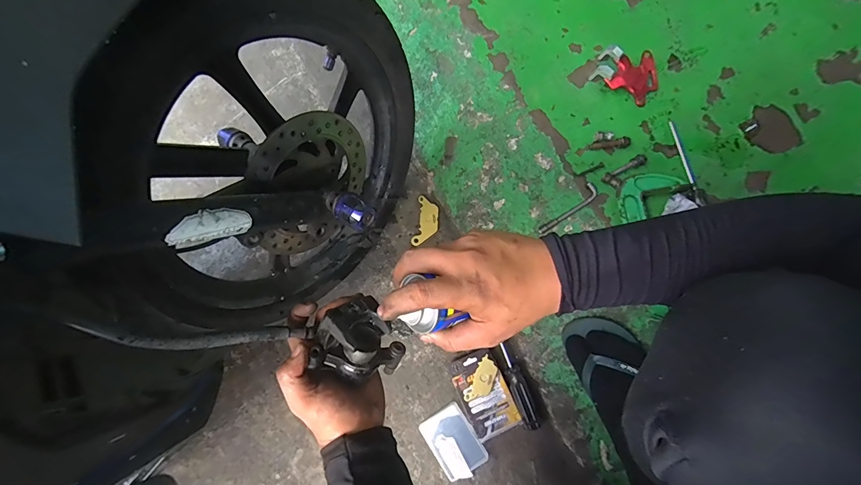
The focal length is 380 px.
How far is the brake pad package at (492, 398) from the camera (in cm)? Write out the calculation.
Edges: (462, 352), (502, 433)
Actual size ~ 15.4 cm
Apparent size = sqrt((502 - 462)**2 + (433 - 352)**2) = 90 px
Distance = focal length * actual size / apparent size = 380 * 15.4 / 90 = 65.0 cm
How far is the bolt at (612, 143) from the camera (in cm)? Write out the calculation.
Edges: (588, 148), (631, 141)
Actual size ~ 7.6 cm
Apparent size = sqrt((631 - 588)**2 + (148 - 141)**2) = 44 px
Distance = focal length * actual size / apparent size = 380 * 7.6 / 44 = 65.6 cm
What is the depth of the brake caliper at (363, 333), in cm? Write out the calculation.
Edges: (310, 347), (406, 348)
Actual size ~ 9.3 cm
Apparent size = sqrt((406 - 310)**2 + (348 - 347)**2) = 96 px
Distance = focal length * actual size / apparent size = 380 * 9.3 / 96 = 36.8 cm
